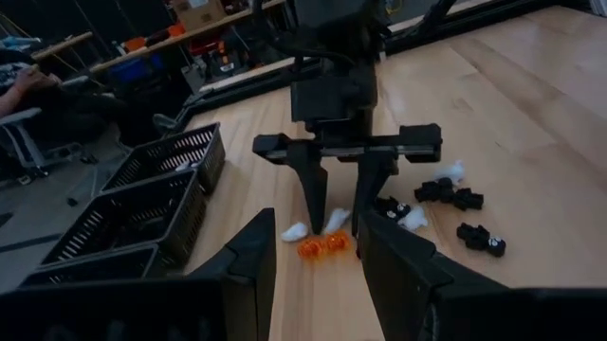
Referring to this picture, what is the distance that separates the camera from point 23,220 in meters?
2.465

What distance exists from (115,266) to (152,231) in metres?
0.097

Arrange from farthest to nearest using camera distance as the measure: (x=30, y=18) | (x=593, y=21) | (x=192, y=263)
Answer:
(x=30, y=18), (x=593, y=21), (x=192, y=263)

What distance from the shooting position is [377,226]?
0.301ft

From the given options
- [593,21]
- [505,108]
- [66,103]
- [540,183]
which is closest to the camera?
[540,183]

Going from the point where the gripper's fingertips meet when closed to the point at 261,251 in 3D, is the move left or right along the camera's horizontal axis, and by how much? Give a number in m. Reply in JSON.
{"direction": "left", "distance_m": 0.021}

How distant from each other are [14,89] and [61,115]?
0.852ft

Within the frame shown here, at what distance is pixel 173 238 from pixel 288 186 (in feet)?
0.448

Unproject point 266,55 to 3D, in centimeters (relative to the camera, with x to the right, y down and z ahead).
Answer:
(-33.5, -102.0, 264.2)

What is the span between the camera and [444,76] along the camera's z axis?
45.0 cm

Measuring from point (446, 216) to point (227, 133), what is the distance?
1.273 feet

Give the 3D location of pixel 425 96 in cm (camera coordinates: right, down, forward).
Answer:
(16.6, -10.8, 42.5)

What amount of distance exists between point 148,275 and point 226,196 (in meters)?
0.150

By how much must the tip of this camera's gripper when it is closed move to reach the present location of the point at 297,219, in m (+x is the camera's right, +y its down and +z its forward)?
(-0.019, 0.028, 0.206)

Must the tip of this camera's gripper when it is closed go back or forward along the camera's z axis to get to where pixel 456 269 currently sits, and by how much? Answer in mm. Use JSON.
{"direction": "back", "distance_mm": 43}

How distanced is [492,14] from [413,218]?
1.566 feet

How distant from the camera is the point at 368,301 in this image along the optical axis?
0.739 feet

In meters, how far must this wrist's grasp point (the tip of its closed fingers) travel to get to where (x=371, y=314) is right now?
0.140

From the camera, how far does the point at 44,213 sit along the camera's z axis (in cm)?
244.1

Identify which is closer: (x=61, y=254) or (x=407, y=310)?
(x=407, y=310)

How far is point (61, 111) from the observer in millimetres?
2023

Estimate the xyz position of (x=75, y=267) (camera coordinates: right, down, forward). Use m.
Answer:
(-0.217, 0.089, 0.286)

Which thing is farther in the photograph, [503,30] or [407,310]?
[503,30]

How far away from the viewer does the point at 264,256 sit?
7.1 centimetres

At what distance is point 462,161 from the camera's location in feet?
1.004

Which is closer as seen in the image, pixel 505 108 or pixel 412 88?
pixel 505 108

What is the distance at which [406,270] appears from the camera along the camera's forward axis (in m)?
0.072
